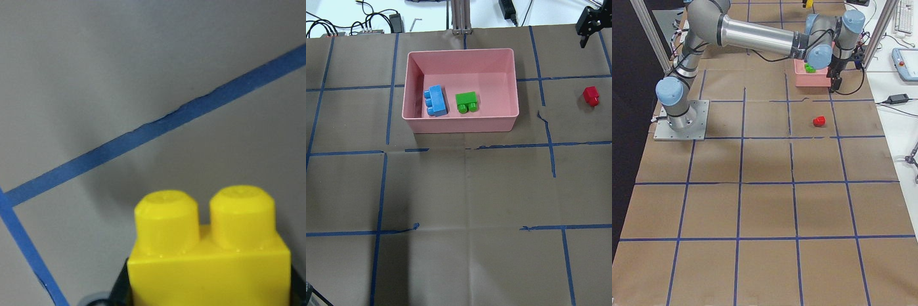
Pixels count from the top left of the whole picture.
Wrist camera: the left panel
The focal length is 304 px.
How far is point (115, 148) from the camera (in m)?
0.176
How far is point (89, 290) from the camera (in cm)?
19.5
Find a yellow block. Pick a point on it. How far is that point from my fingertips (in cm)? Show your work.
Where the fingertips would meet: at (209, 268), depth ≈ 16.0 cm
Yellow block: at (208, 269), depth ≈ 11.8 cm
Forward = object depth - fingertip depth = 11.8 - 16.0 = -4.2 cm
Right of the fingertips ≈ -0.4 cm
Down from the fingertips ≈ -1.4 cm
Distance = sqrt(forward^2 + right^2 + down^2) = sqrt((-4.2)^2 + (-0.4)^2 + (-1.4)^2) = 4.4 cm
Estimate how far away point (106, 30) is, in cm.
16.4
